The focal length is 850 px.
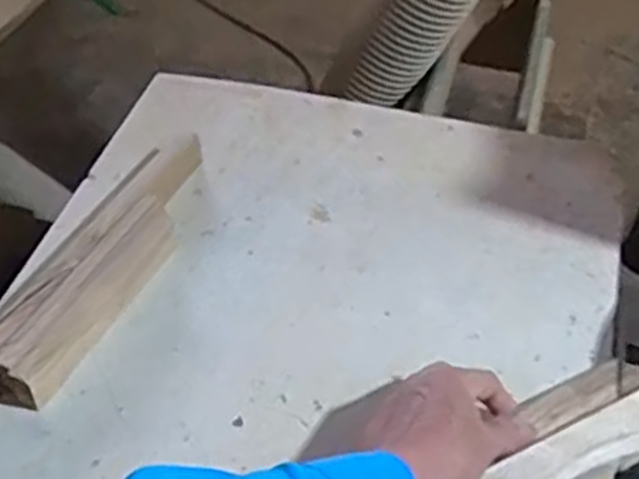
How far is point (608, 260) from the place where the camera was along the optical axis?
30.48 inches

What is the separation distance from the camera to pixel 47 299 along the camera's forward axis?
26.72 inches

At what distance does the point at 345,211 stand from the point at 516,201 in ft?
0.54

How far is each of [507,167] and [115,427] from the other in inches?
17.93

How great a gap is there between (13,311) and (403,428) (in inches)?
12.72

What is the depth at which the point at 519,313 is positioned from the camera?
735mm

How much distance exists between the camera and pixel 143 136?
84.5cm

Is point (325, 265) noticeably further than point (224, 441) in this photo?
Yes

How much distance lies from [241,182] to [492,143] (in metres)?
0.26

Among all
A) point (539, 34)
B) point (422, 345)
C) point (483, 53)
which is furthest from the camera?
point (483, 53)

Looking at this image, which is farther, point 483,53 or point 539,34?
point 483,53

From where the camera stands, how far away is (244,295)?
73.3 cm

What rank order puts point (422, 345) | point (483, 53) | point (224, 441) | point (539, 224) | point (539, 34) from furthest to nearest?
point (483, 53) → point (539, 34) → point (539, 224) → point (422, 345) → point (224, 441)

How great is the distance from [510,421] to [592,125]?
1781mm

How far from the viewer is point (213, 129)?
86.2cm

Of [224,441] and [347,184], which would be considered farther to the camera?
[347,184]

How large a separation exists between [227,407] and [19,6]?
2.583 feet

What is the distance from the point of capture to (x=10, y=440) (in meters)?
0.63

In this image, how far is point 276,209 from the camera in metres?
0.81

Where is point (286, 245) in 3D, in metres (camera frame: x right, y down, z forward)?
(-0.030, 0.006, 0.779)

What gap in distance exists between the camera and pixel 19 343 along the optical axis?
0.65 meters

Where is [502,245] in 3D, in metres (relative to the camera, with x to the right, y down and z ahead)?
(0.167, 0.006, 0.788)

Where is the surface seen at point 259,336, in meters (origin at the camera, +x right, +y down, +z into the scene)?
(-0.049, 0.080, 0.702)
